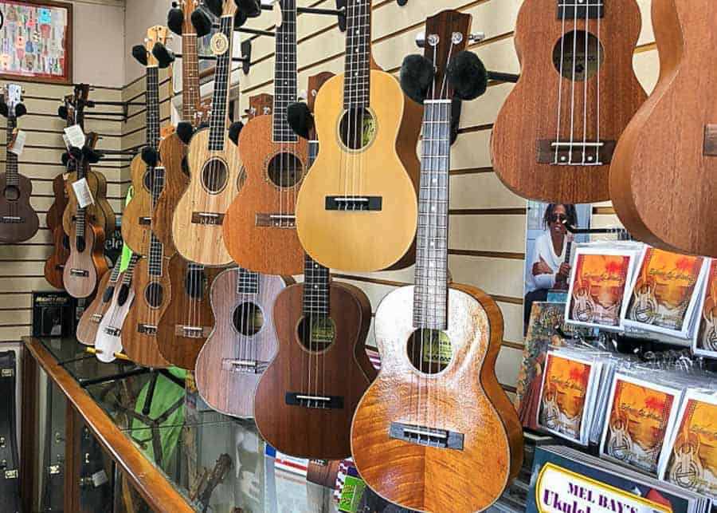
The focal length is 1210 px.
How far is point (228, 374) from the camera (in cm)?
204.5
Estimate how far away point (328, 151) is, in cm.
174.3
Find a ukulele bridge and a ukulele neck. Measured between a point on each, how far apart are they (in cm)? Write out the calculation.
Ukulele bridge: at (426, 436), depth ≈ 159.7 cm
Ukulele neck: at (432, 218), depth ≈ 163.8 cm
Difference in the image plane ≈ 28.8 cm
Depth difference = 163.8 - 159.7 = 4.1 cm
Straight-line distance = √(difference in the image plane² + depth difference²) = √(28.8² + 4.1²) = 29.1 cm
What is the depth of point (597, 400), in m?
1.50
